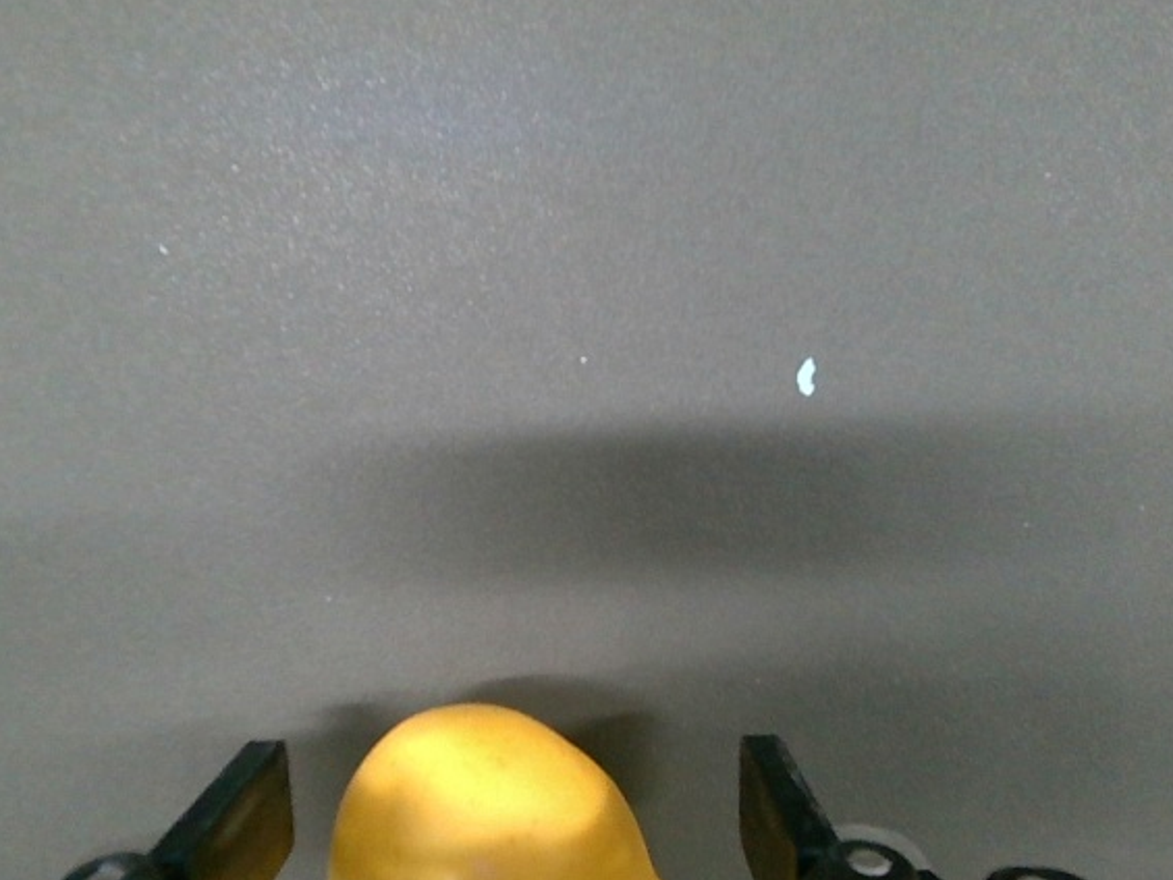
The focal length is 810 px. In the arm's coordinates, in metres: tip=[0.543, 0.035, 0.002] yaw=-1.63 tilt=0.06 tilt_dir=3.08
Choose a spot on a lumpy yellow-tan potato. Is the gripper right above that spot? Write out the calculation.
Lumpy yellow-tan potato: pixel (490, 860)
Where the gripper would land: (518, 794)
Offset right in the picture ≈ -0.002 m
Offset up in the picture ≈ 0.006 m (measured parallel to the ground, though from here the point appears below the landing spot)
Picture right, in the arm's axes = (cos(yaw), sin(yaw)) = (cos(-1.63), sin(-1.63)) = (-0.059, -0.998)
Picture up, in the arm's axes = (-sin(yaw), cos(yaw)) = (0.998, -0.059)
Move = offset right · picture right + offset up · picture up = -0.002 · (-0.059, -0.998) + 0.006 · (0.998, -0.059) = (0.006, 0.002) m
Target = tip + move = (0.543, 0.035) + (0.006, 0.002) = (0.549, 0.037) m
Length of the move = √(0.006² + 0.002²) = 0.006 m
Lined up (within 0.02 m)? 0.006 < 0.02, so yes
